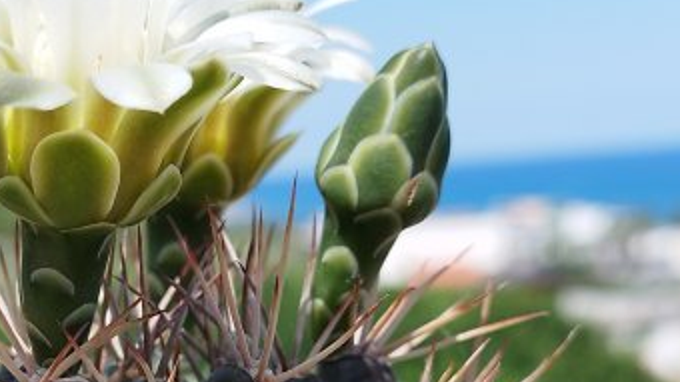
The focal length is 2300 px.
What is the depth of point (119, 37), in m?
0.228
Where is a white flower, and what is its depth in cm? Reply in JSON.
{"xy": [101, 19], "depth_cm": 22.6}
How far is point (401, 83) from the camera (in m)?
0.250
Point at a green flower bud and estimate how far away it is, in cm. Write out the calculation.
Location: (381, 175)
Endpoints: (317, 331), (429, 45)
Span in pixels = sqrt((429 - 317)^2 + (331 - 45)^2) = 307 px
True span ≈ 3.4 cm
Distance from the camera = focal length * true span / span in pixels = 2300 * 3.4 / 307 = 25.5 cm
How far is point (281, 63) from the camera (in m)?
0.224
